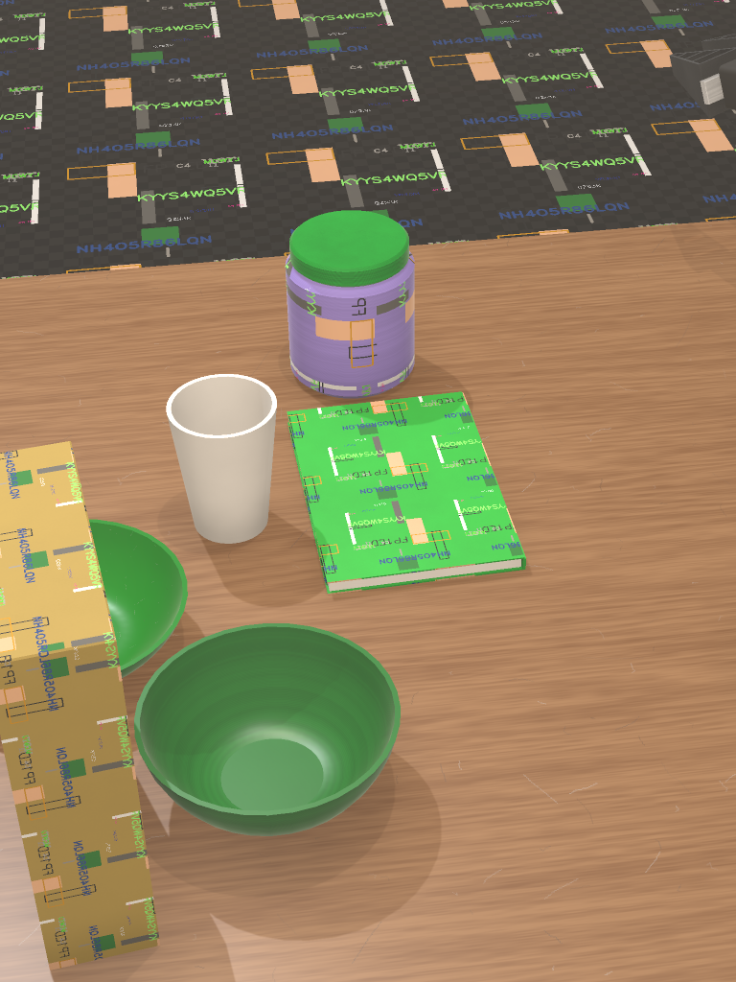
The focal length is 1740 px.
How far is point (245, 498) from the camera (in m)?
1.08
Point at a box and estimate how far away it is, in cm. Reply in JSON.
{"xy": [67, 718], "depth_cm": 75.2}
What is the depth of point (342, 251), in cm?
117.6
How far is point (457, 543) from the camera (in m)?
1.08
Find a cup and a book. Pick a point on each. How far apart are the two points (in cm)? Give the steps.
Cup: at (226, 461), depth: about 105.3 cm
Book: at (402, 493), depth: about 112.4 cm
Gap across the image: about 10.9 cm
Depth gap = 112.4 - 105.3 = 7.1 cm
Total distance = sqrt(gap across the image^2 + depth gap^2) = sqrt(10.9^2 + 7.1^2) = 13.0 cm
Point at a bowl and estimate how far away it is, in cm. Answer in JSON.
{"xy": [267, 727], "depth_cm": 96.9}
